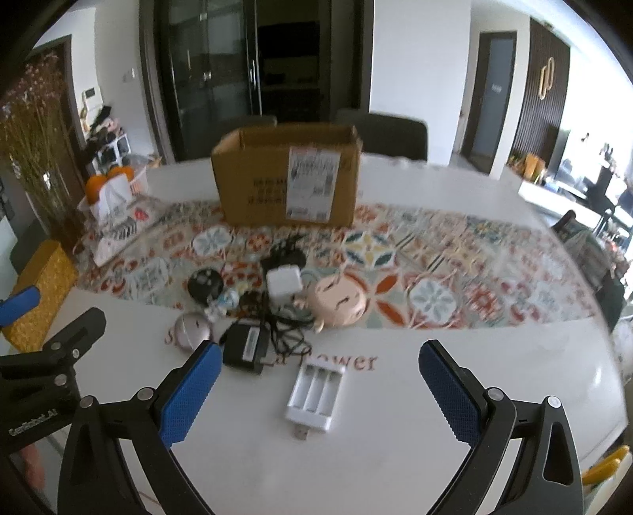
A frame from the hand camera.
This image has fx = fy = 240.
Find the distance between point (116, 338) and the camera.
Answer: The estimated depth of point (116, 338) from the camera is 26.7 centimetres.
i need the depth for point (205, 353)
Answer: The z-distance from the camera to point (205, 353) is 9.6 centimetres.
distance camera point (323, 210)
Answer: Relative to the camera, point (323, 210) sits at a depth of 39.8 centimetres.
What depth would a depth sensor at the camera report for point (340, 277)?
Answer: From the viewpoint of this photo, point (340, 277) is 30.7 centimetres away.
